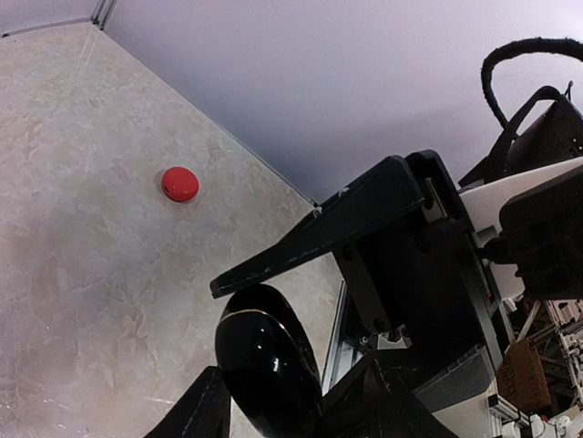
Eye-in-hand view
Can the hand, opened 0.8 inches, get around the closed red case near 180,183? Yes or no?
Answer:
No.
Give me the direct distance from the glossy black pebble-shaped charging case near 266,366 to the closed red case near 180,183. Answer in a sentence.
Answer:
I'd say 13.3 inches.
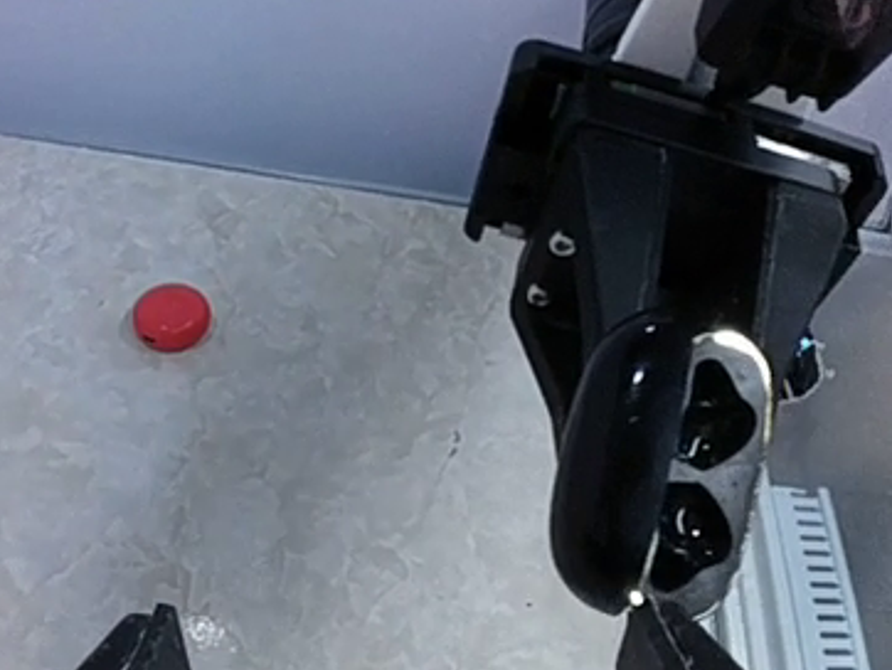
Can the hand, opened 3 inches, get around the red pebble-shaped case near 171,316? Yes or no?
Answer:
Yes.
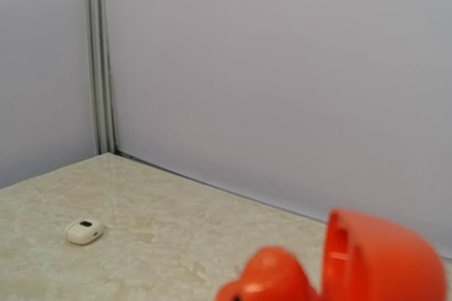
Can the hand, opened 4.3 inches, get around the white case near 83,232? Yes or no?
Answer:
Yes.
